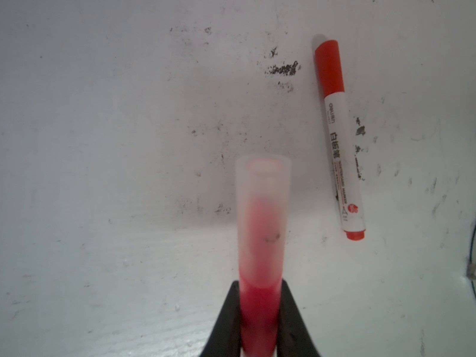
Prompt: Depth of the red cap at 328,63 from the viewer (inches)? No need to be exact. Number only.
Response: 6

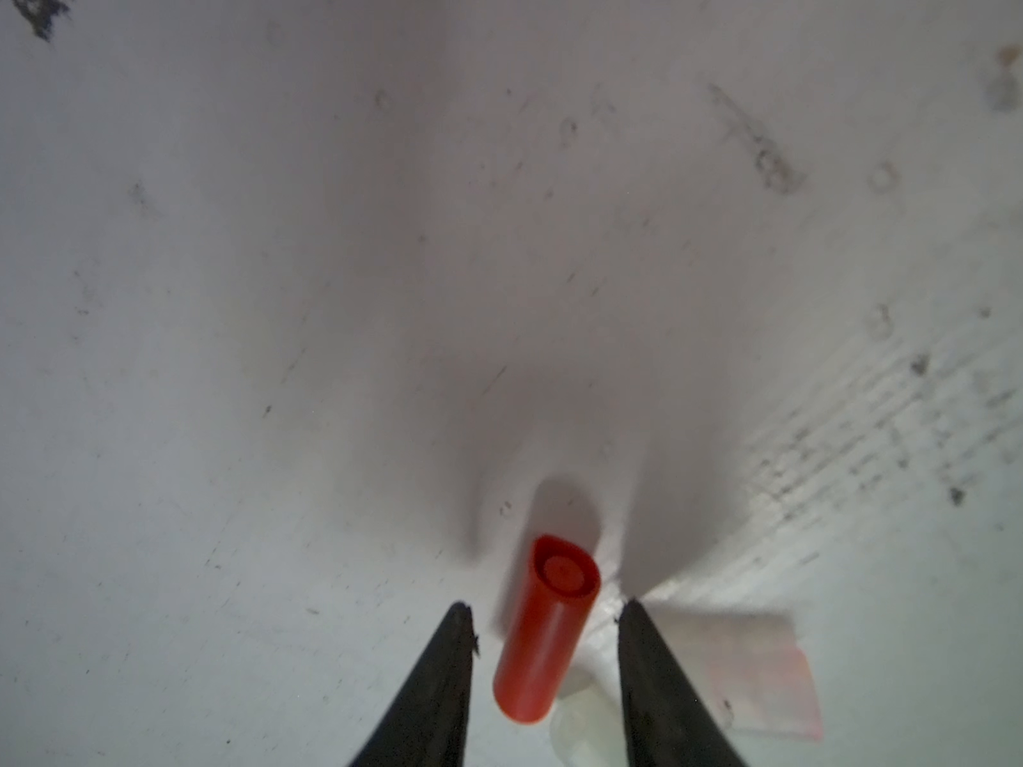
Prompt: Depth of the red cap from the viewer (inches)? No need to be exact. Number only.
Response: 4

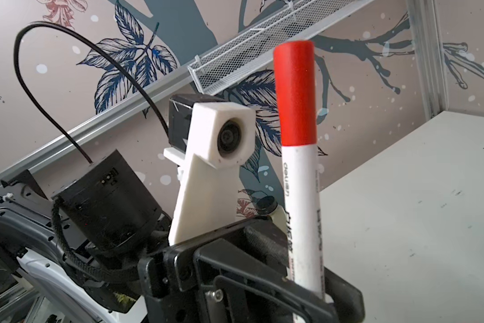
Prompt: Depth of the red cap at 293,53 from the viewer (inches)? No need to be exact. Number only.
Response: 5

